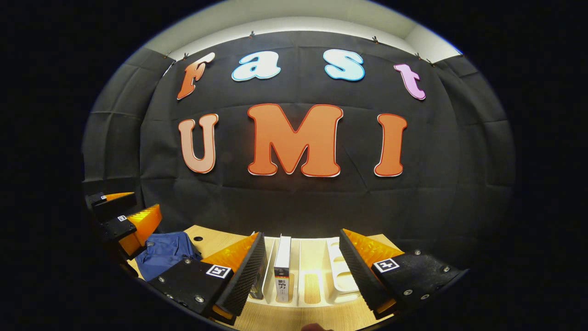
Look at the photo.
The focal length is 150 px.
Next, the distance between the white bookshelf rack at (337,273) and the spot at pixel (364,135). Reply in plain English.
Just about 21.8 inches.
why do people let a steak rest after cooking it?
so it keeps its juices
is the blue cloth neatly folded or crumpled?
the blue cloth is lying crumpled in a loose heap.
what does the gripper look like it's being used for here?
handling a book in a rack
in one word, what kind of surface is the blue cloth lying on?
table
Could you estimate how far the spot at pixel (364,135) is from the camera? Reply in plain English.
It's roughly 21.2 inches from the lens.
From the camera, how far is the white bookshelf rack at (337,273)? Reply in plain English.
Its depth is about 10.6 inches.
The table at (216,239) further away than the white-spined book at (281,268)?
Yes.
